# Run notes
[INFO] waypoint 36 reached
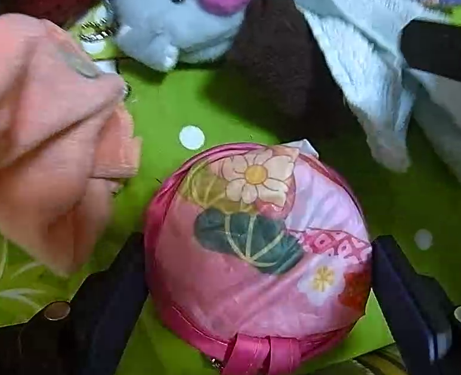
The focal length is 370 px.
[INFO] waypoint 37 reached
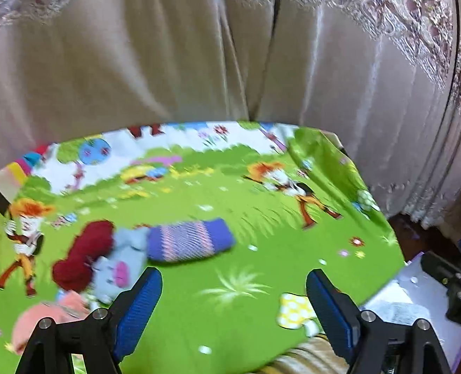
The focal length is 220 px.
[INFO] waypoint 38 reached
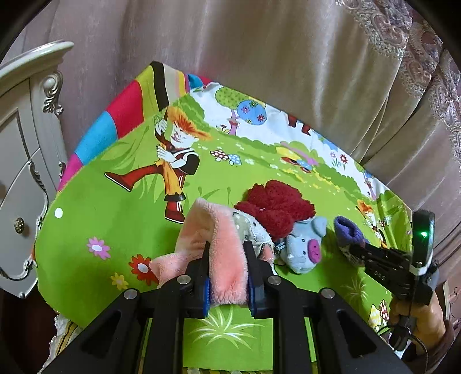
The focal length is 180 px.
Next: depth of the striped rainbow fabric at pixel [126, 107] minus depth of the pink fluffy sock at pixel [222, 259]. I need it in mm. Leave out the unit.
100

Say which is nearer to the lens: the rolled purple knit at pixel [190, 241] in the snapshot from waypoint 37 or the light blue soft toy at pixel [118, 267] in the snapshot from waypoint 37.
light blue soft toy

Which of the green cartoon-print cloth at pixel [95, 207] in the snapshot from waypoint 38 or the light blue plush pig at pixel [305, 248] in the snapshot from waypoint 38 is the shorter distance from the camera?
green cartoon-print cloth

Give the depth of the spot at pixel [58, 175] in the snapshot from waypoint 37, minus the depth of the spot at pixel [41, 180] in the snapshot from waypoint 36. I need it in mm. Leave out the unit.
368

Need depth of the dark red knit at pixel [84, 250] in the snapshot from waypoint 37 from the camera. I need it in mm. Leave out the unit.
236

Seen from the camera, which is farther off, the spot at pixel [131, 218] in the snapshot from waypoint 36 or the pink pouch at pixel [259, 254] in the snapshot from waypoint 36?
spot at pixel [131, 218] in the snapshot from waypoint 36

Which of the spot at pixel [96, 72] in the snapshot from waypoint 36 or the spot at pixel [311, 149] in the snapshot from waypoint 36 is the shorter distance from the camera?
spot at pixel [96, 72] in the snapshot from waypoint 36

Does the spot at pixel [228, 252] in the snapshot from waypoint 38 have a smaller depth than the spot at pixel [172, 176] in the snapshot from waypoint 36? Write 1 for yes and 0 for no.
1

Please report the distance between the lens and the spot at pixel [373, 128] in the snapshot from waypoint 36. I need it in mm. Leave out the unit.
108

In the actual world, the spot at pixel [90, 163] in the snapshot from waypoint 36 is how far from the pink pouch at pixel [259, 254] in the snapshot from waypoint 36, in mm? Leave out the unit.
54

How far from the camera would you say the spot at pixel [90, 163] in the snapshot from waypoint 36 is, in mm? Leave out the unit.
101

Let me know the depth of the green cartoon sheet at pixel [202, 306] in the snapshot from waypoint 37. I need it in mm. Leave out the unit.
244

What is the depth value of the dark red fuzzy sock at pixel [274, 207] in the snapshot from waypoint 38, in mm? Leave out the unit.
219

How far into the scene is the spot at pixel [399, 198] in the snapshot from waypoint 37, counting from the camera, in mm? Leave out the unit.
1205

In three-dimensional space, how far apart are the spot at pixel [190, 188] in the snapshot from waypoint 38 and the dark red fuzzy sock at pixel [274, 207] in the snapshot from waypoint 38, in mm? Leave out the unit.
121

